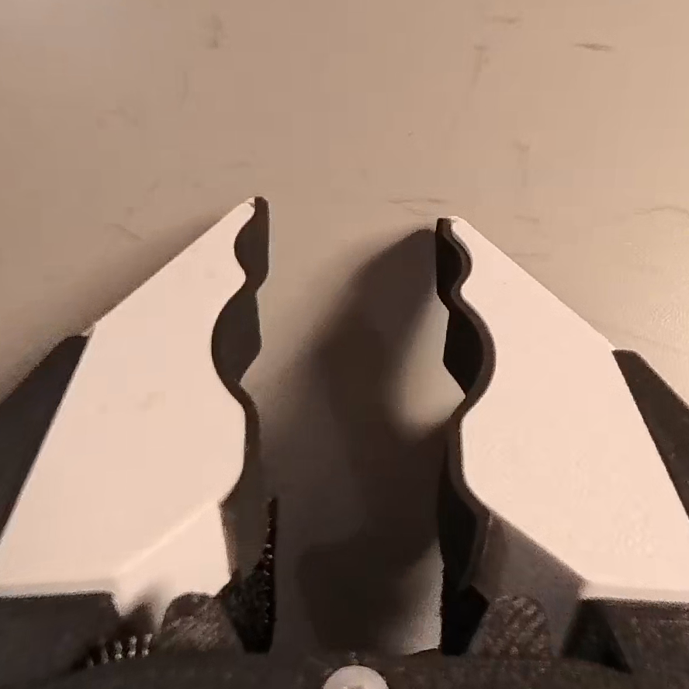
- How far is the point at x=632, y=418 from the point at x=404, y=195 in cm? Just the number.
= 9.1
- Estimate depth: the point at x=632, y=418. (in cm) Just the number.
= 8.5
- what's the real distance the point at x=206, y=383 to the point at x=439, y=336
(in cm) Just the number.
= 7.7
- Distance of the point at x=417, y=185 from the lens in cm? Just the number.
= 15.8
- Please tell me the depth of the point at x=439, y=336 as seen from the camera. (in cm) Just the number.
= 15.2
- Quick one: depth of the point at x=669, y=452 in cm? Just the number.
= 8.0
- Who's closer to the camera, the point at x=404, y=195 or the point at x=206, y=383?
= point at x=206, y=383
